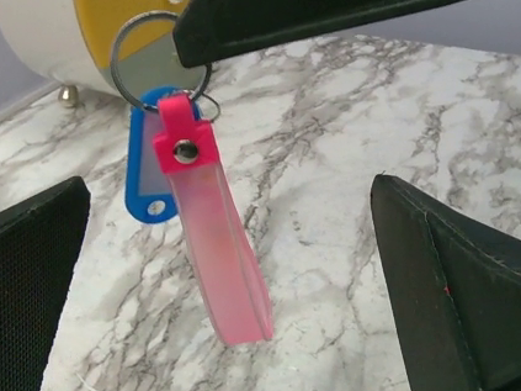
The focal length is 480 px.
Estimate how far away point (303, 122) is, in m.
0.541
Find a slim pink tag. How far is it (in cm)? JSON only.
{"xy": [214, 238], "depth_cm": 16.0}
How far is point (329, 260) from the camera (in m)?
0.375
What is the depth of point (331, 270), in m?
0.367
